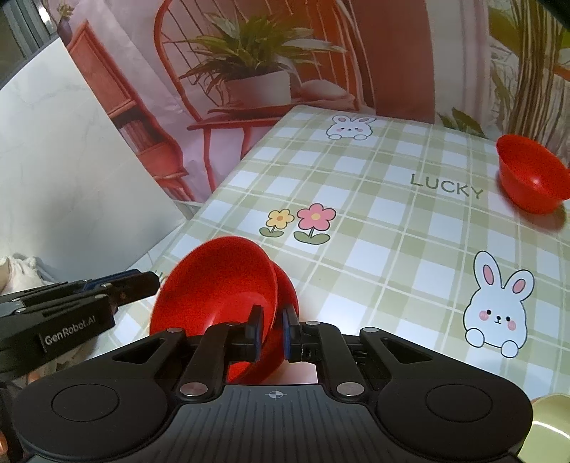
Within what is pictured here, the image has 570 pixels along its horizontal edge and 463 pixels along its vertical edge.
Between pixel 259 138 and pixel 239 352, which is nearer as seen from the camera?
pixel 239 352

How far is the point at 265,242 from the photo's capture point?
11.38 inches

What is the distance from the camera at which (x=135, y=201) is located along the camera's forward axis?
1.01 m

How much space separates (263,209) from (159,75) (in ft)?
1.58

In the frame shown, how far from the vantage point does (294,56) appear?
1.268 ft

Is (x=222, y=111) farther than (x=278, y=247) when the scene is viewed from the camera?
Yes

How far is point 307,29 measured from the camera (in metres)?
0.33

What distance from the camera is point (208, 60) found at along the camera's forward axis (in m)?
0.44

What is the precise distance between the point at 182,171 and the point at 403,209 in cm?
69.6

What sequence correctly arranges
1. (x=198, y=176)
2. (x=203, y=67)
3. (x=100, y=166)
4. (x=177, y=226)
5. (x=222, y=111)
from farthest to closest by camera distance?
(x=177, y=226)
(x=100, y=166)
(x=198, y=176)
(x=222, y=111)
(x=203, y=67)

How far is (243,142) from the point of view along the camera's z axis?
2.045 ft

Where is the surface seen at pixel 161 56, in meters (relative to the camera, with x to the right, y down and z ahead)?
(-0.248, -0.431, 0.442)

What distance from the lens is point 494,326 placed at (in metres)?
0.16

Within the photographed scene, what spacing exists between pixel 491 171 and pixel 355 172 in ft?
0.65

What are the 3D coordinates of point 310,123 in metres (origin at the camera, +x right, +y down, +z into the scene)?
(0.067, -0.219, 0.424)

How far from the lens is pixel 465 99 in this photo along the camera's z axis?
30.0 cm

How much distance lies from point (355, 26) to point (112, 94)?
66.6 cm

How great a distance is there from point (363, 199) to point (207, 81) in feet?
1.48

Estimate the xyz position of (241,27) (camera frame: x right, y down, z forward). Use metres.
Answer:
(-0.055, -0.397, 0.352)

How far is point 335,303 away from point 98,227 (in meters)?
1.09

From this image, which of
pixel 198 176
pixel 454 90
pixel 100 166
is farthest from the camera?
pixel 100 166

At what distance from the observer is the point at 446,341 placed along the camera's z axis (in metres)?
0.17

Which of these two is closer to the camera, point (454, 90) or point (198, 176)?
point (454, 90)
